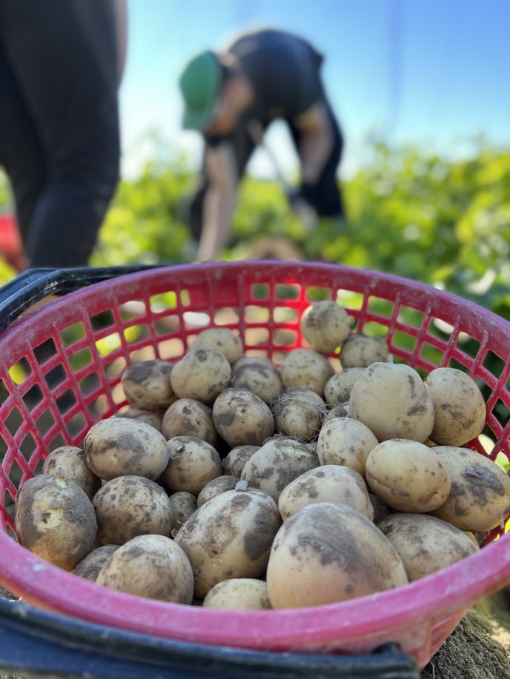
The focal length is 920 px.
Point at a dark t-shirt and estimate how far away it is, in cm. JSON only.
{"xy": [277, 75], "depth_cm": 306.7}
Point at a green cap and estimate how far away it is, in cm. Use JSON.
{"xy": [200, 90], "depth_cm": 293.0}
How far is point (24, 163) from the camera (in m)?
2.419
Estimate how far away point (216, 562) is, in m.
1.637
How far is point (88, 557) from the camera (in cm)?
165.9
